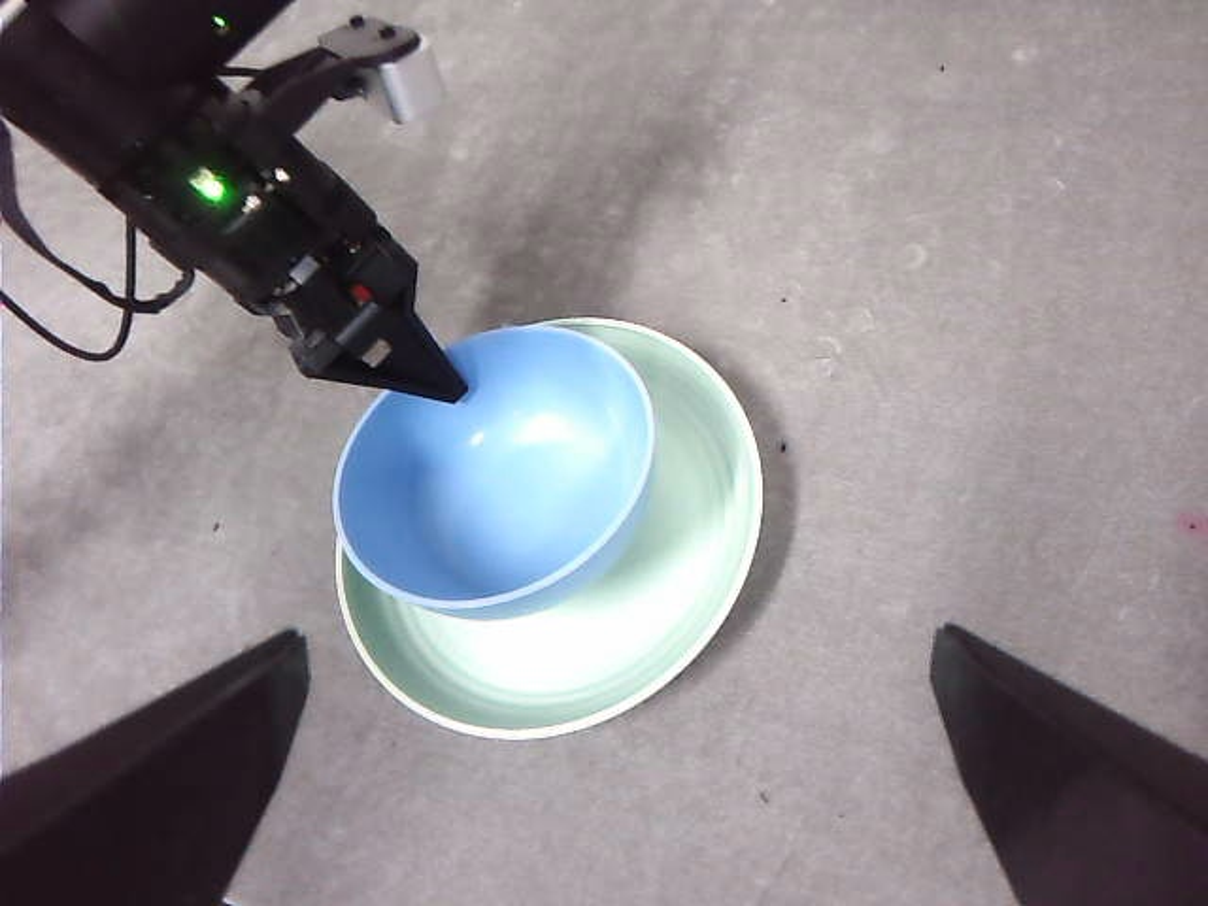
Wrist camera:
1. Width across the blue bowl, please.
Roughly 13.6 cm.
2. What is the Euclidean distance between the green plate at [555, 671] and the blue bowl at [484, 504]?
Close to 8.4 cm.
